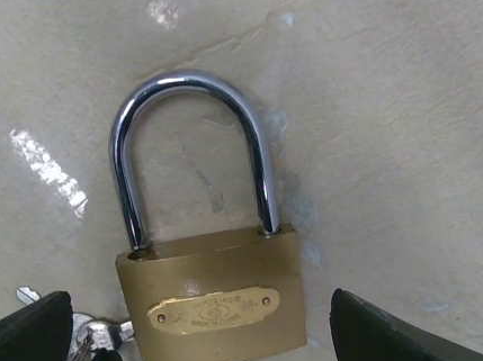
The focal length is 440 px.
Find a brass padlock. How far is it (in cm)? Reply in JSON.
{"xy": [214, 298], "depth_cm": 16.3}
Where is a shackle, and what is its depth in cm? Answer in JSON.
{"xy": [189, 81], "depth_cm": 14.7}
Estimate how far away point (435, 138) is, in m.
0.159
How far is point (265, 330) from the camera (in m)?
0.170
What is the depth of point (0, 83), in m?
0.149
